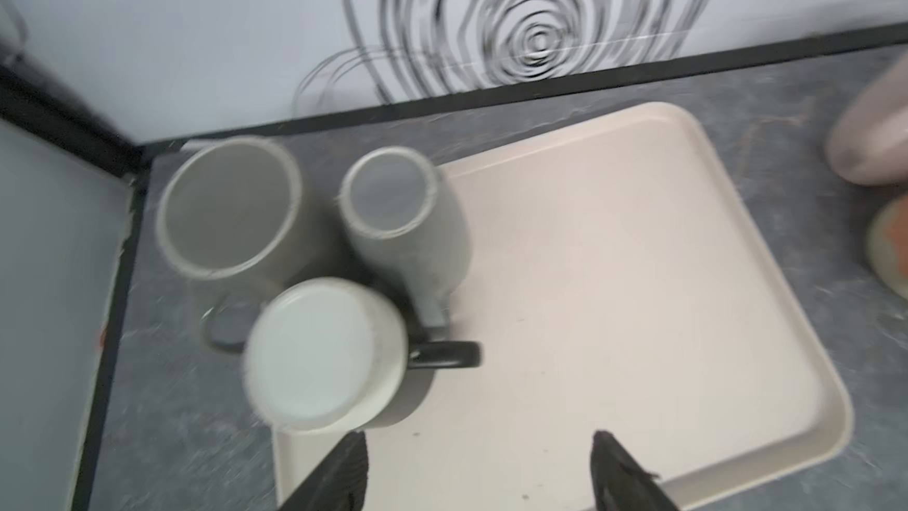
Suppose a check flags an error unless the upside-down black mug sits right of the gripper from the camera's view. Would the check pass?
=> No
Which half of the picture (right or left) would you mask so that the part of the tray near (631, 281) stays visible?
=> Left
